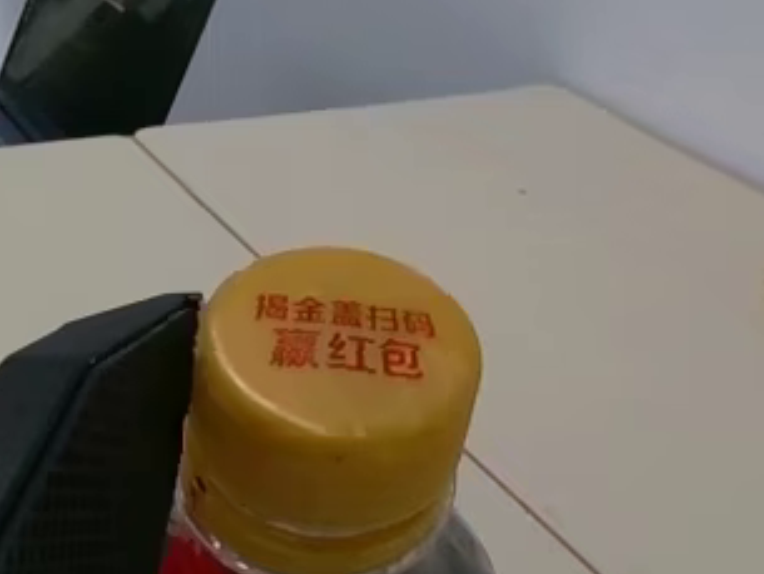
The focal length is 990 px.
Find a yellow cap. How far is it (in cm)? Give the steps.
Position in the image: (339, 367)
Opposite edges: (194, 395), (464, 432)
Span in pixels = √((464 - 194)² + (432 - 395)²) = 273 px
True span ≈ 2.5 cm
Depth = focal length · true span / span in pixels = 990 · 2.5 / 273 = 9.1 cm
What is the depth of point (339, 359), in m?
0.091
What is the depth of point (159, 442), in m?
0.084
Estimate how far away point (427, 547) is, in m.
0.101
